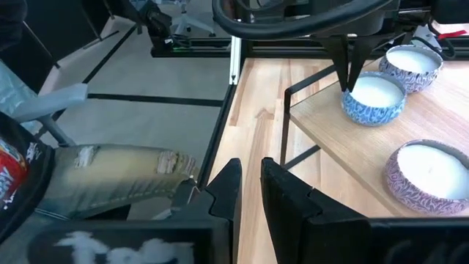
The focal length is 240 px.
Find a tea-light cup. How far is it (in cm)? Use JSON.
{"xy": [374, 103], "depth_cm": 25.0}
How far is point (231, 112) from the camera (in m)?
0.513
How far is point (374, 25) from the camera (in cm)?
16.5
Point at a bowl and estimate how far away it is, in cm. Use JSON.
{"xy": [411, 61], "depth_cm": 28.2}
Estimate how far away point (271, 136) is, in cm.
46.0
